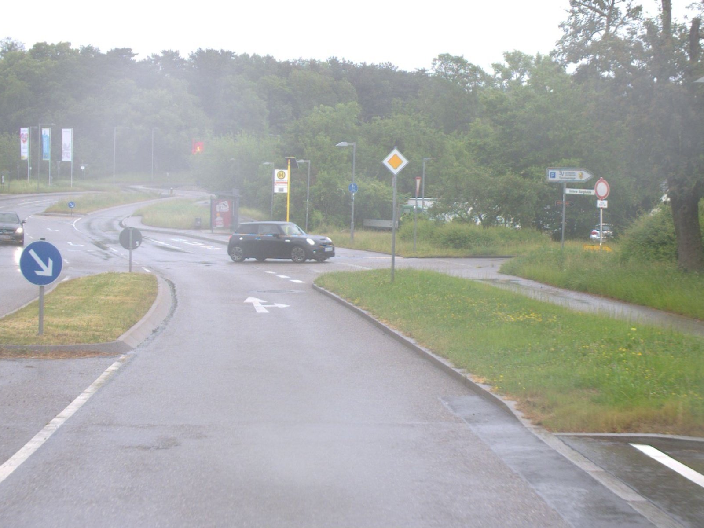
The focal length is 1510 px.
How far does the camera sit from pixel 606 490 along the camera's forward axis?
9378 millimetres

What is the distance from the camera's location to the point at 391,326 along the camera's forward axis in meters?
23.9

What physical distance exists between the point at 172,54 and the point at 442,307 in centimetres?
758

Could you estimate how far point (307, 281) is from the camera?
39554 millimetres

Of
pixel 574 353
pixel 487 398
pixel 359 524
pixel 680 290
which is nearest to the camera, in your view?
pixel 359 524

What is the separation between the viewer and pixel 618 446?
10952 mm

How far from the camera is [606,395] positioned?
1301cm

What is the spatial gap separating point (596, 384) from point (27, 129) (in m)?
9.33

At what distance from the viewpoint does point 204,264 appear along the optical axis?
19.8 metres

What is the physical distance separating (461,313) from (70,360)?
736 cm

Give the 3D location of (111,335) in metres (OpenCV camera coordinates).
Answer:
(-3.31, 0.97, 20.74)

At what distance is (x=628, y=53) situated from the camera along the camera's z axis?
105 feet

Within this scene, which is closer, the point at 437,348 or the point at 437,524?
the point at 437,524

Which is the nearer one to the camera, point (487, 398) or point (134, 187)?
point (487, 398)

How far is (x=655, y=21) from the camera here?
1175 inches

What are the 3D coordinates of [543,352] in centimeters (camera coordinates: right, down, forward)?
(209, 96, 1653)

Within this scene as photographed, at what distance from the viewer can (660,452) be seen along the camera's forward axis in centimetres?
1072

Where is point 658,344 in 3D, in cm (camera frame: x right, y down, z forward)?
(343, 90, 1690)

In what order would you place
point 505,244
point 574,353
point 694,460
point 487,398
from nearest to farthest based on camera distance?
1. point 694,460
2. point 487,398
3. point 574,353
4. point 505,244

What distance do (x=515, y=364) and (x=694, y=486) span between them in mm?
6434

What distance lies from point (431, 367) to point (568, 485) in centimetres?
820

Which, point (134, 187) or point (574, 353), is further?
point (134, 187)

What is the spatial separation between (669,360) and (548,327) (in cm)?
479
